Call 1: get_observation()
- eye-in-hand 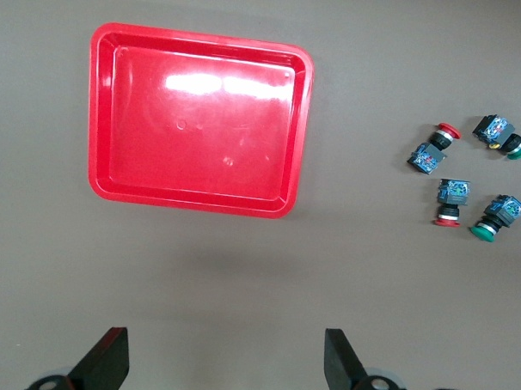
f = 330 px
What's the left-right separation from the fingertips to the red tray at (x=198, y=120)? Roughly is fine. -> left by 7cm
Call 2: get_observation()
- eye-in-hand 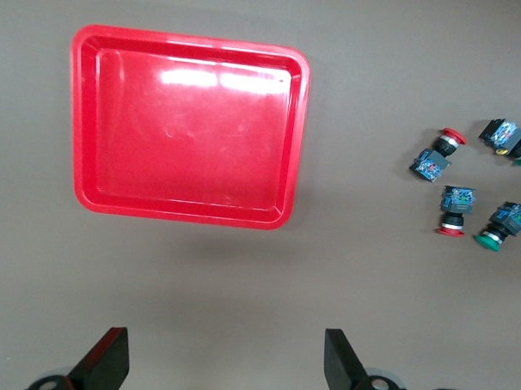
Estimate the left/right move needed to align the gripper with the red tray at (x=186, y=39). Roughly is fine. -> left by 7cm
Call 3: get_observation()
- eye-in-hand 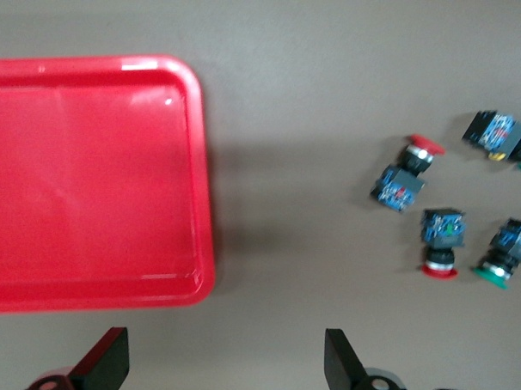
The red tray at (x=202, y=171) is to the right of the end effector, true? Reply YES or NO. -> NO
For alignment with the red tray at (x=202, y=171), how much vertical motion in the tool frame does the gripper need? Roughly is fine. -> up by 9cm
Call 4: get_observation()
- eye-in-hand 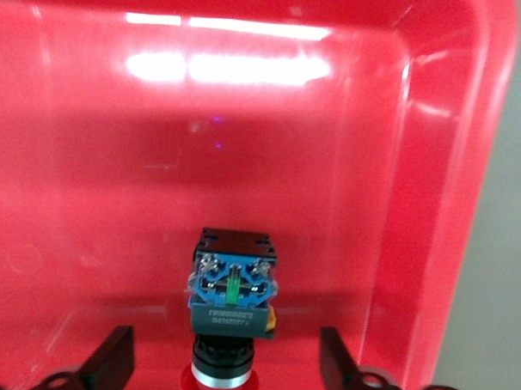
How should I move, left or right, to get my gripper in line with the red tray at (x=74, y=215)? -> left
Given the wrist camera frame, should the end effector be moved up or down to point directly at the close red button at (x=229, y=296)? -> up
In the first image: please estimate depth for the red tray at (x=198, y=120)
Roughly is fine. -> 53cm
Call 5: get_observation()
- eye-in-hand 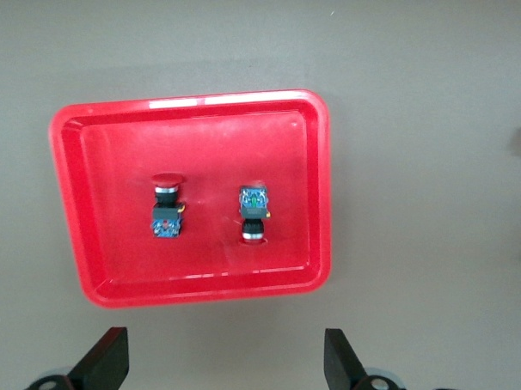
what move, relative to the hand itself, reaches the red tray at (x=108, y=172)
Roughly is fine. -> left by 17cm, up by 9cm, forward by 27cm
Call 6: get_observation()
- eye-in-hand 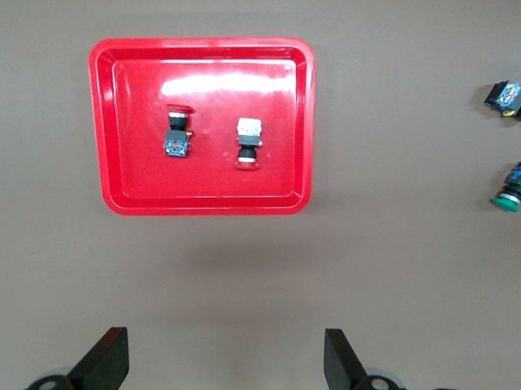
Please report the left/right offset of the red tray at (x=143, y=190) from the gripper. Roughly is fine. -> left by 17cm
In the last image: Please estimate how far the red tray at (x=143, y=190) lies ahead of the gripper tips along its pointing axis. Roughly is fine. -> 40cm
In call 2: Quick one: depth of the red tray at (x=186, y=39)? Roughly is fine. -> 45cm
